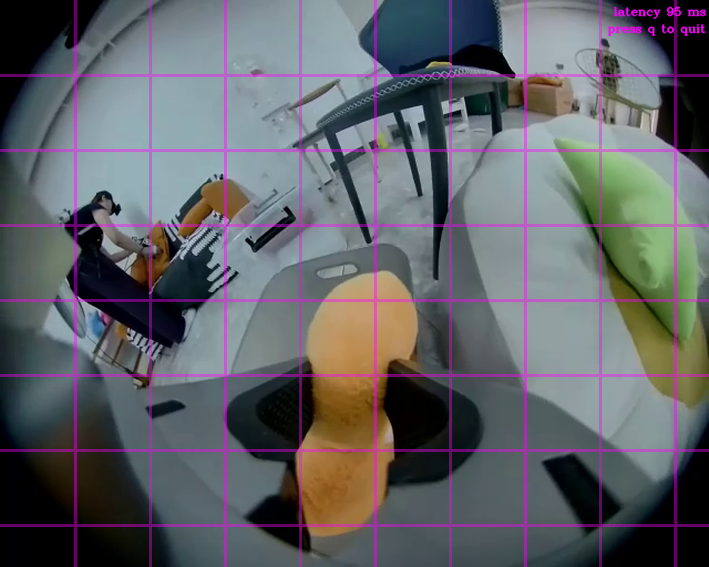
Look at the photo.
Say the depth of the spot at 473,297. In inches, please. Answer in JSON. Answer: {"answer_in": 7}
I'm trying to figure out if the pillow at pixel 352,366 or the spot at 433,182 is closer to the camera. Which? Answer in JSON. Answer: {"answer": "pillow at pixel 352,366"}
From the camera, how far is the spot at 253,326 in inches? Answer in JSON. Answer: {"answer_in": 10}
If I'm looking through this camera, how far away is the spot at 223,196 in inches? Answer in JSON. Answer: {"answer_in": 31}
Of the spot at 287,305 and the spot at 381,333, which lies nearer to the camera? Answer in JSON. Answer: {"answer": "spot at 381,333"}
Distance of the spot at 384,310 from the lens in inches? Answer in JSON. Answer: {"answer_in": 3}
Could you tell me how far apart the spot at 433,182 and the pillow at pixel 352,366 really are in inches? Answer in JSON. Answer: {"answer_in": 12}
